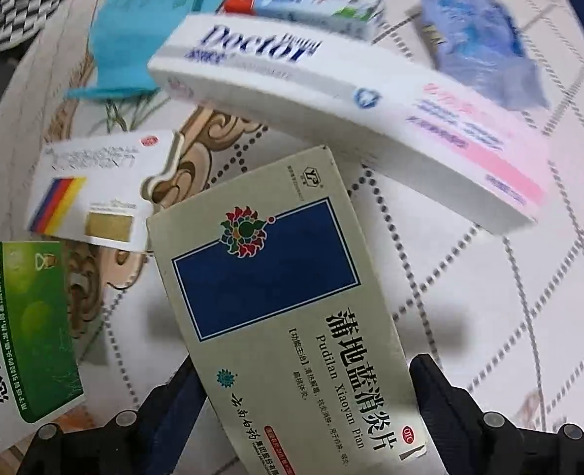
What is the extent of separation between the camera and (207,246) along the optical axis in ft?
0.31

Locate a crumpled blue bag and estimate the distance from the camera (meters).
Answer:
(483,50), 0.112 meters

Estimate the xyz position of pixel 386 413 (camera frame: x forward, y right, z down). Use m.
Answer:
(0.084, 0.031, 0.057)

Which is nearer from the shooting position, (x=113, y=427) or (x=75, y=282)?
(x=113, y=427)

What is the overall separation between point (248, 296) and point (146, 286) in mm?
59

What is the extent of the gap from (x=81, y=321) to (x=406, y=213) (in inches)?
6.57

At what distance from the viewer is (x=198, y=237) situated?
9.5cm

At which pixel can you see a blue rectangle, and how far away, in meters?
[282,296], 0.091 meters

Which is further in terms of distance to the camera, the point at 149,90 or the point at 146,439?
the point at 149,90

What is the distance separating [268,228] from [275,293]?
0.066 ft

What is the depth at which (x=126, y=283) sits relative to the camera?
0.408 feet

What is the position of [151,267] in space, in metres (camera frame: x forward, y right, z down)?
(0.123, -0.062, 0.012)

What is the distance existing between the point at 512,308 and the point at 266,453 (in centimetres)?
11.4

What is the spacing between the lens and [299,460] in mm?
85

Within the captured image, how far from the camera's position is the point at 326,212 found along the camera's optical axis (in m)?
0.09

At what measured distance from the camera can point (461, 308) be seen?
0.344ft

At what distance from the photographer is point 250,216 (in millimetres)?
94

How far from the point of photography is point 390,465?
0.08m

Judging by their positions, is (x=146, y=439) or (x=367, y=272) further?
(x=367, y=272)
